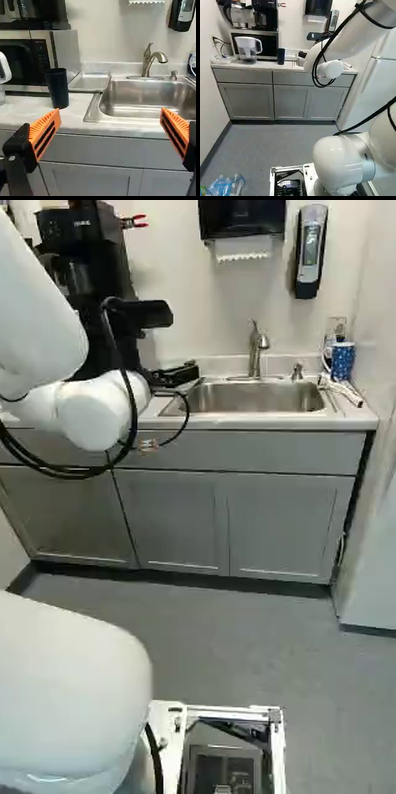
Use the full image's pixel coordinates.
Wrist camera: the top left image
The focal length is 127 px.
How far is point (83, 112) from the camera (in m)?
0.547
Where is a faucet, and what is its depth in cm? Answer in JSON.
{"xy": [148, 62], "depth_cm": 82.2}
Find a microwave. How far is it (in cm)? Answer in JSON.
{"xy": [22, 59], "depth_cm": 59.2}
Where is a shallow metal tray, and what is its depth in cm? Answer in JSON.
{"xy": [88, 83], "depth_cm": 81.1}
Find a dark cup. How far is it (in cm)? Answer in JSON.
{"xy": [57, 89], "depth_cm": 53.3}
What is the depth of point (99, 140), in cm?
47.5
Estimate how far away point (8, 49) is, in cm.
57.7
